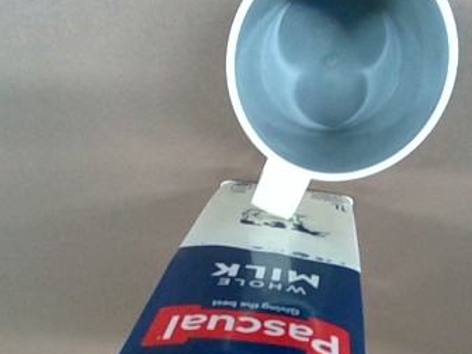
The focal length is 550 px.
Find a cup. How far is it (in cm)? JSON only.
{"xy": [342, 61], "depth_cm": 27.7}
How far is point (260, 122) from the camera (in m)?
0.219
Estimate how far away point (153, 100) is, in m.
0.294
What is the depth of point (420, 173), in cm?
29.7
